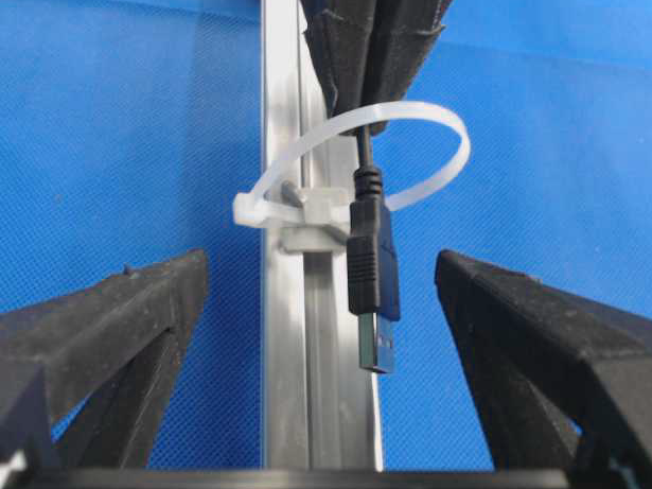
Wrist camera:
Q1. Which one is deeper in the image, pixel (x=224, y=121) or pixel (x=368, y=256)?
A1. pixel (x=224, y=121)

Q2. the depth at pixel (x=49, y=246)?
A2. 8.2 inches

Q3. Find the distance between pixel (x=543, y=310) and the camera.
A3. 4.1 inches

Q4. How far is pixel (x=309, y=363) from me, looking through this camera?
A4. 7.2 inches

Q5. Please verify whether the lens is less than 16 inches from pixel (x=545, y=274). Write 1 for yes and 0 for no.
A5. 1

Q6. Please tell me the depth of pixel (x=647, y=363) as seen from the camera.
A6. 3.2 inches

